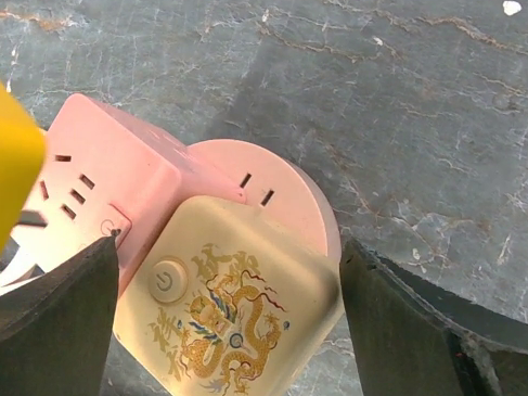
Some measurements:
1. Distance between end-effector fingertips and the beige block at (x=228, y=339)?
1.1 in
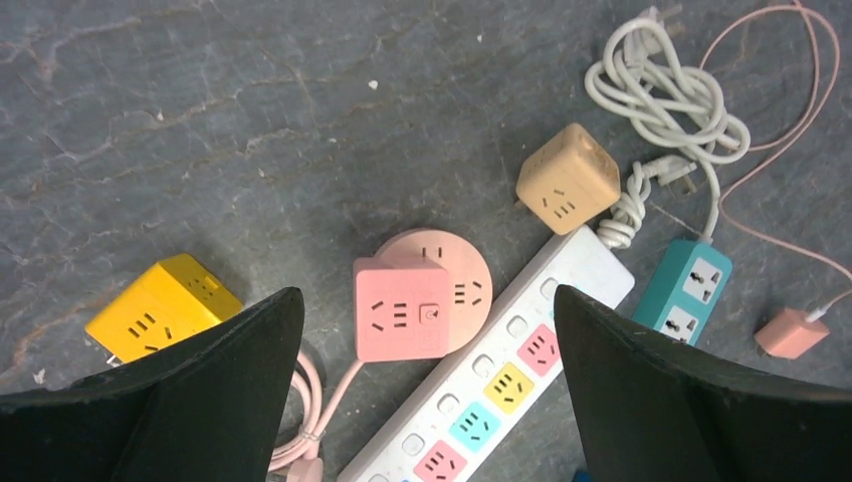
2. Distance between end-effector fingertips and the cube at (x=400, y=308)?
5.0 in
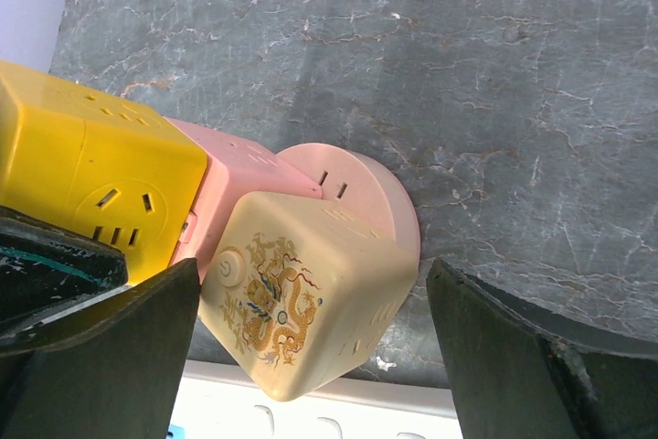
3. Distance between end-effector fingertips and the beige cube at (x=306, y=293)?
1.1 in
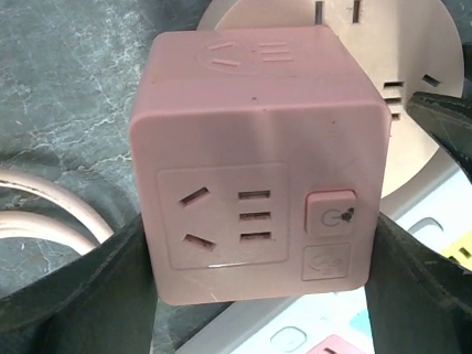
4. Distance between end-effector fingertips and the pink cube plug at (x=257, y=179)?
1.6 in
